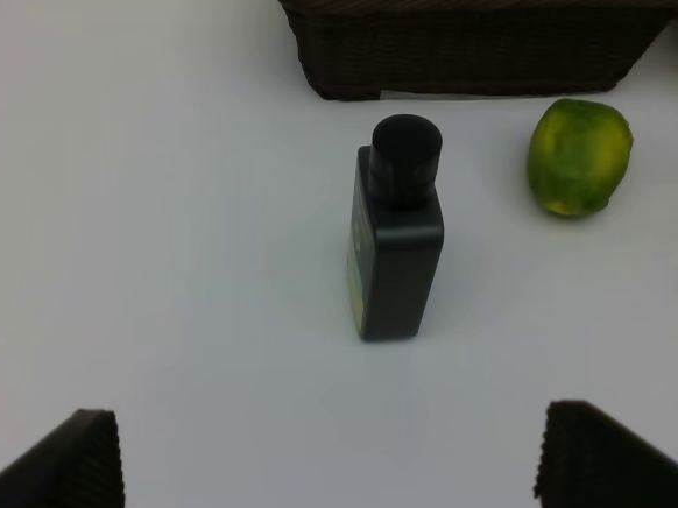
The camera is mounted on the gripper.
Q: Where along the depth axis is the pump bottle near [395, 239], counting from the camera? Write numbers in words.
A: thirty-three centimetres
Q: Where along the depth axis is the green fruit near [579, 156], counting from the camera? Write numbers in words.
A: forty-three centimetres
Q: Where along the depth axis is the dark basket near [468, 41], counting from the camera? Write numbers in words.
A: forty-eight centimetres
Q: Should you shift left or right to be lined up with the green fruit near [579, 156]?
A: right
